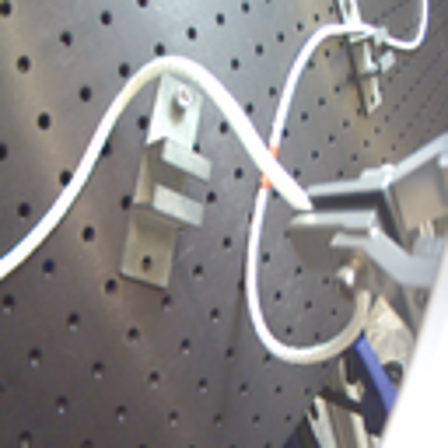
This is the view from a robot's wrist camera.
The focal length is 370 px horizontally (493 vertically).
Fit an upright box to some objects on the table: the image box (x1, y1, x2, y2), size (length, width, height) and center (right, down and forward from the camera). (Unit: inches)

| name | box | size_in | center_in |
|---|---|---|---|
| metal clip bracket | [122, 77, 210, 287] | [3.4, 1.2, 1.1] | [-1.1, -0.7, 7.5] |

